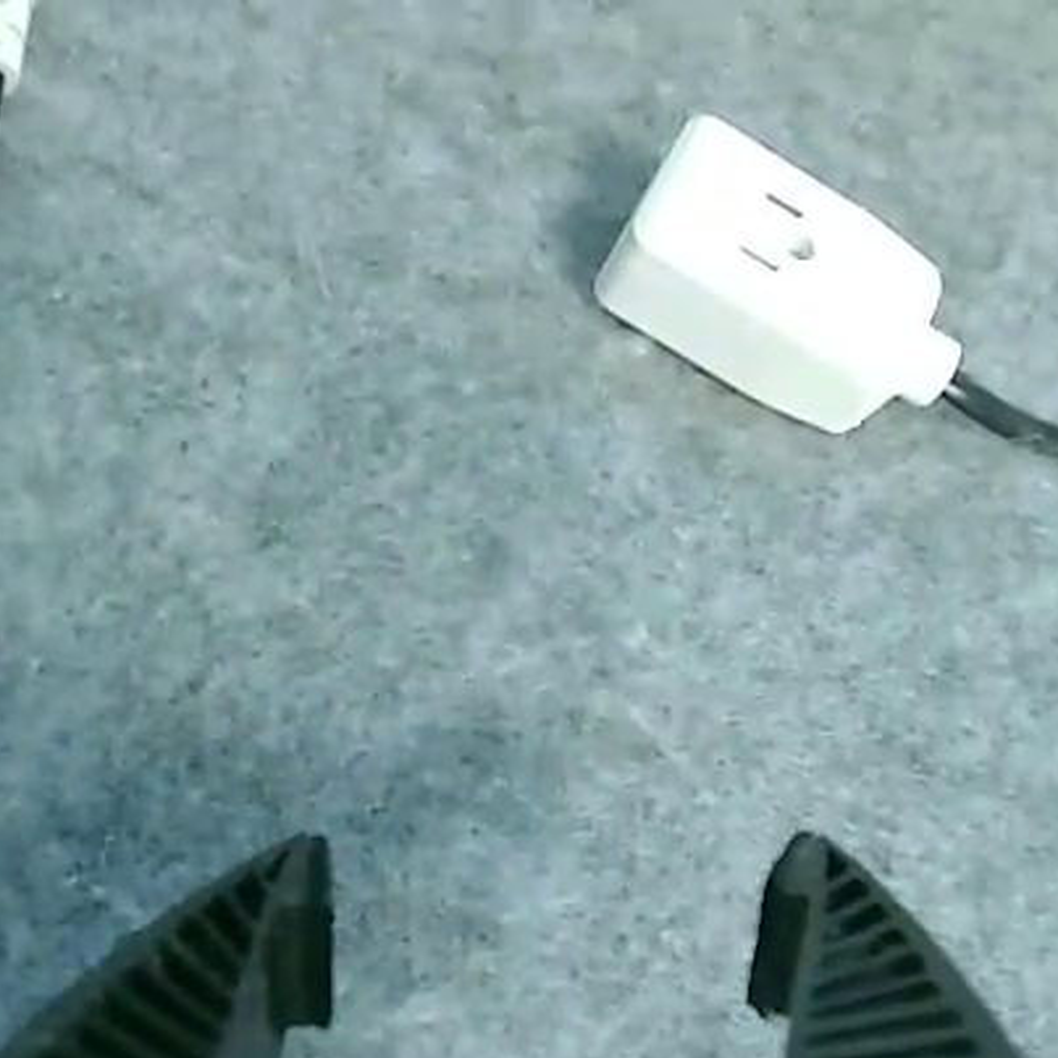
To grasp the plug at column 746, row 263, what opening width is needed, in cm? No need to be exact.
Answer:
4 centimeters.
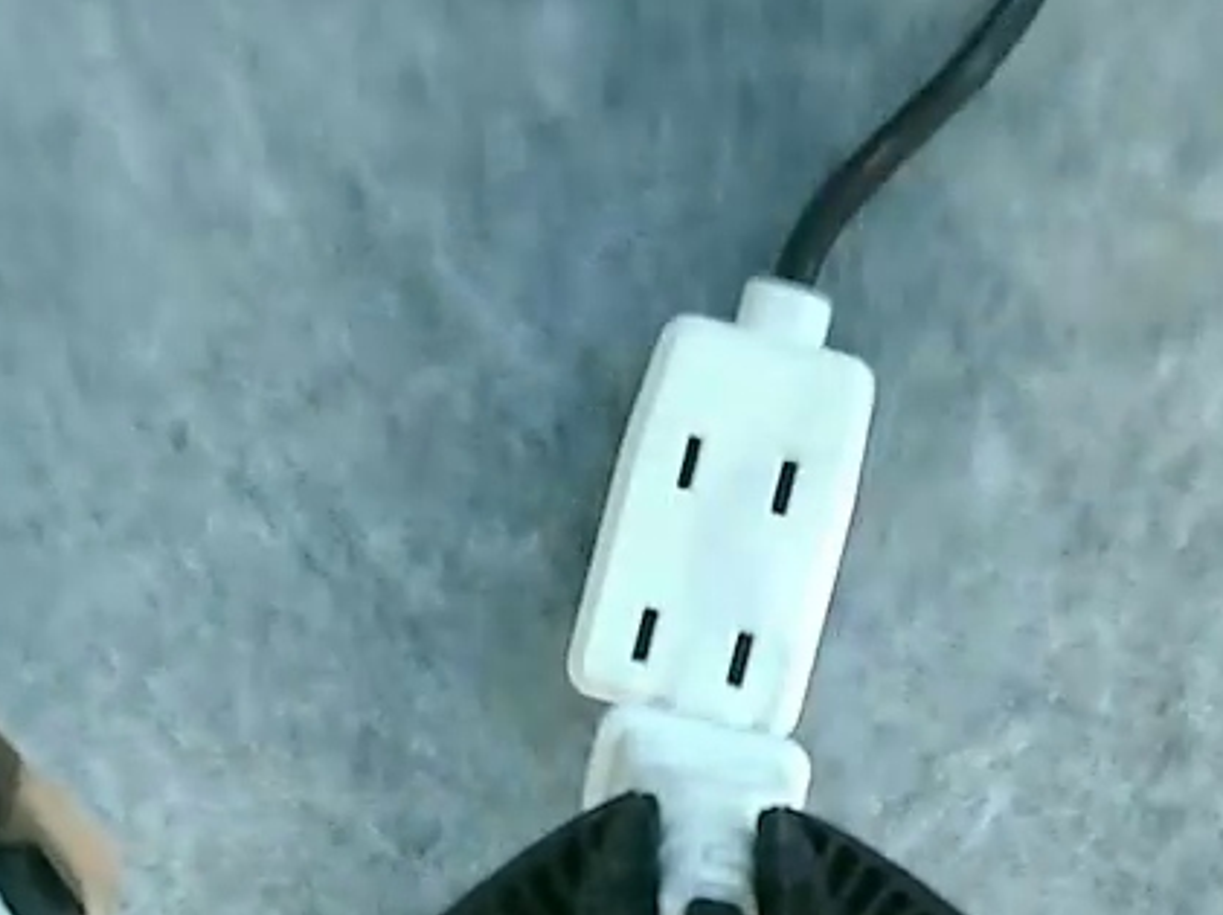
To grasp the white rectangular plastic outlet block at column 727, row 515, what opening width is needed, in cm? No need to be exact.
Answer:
3 centimeters.
